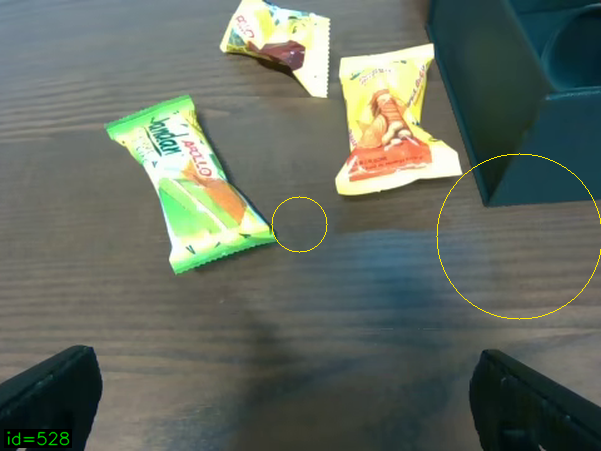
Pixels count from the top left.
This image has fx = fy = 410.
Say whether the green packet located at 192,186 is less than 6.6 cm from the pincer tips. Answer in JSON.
{"value": false}

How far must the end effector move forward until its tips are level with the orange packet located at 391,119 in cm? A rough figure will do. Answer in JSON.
{"value_cm": 16}

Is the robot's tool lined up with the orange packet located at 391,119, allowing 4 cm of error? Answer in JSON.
{"value": false}

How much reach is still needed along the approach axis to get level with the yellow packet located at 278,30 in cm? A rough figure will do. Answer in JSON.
{"value_cm": 25}

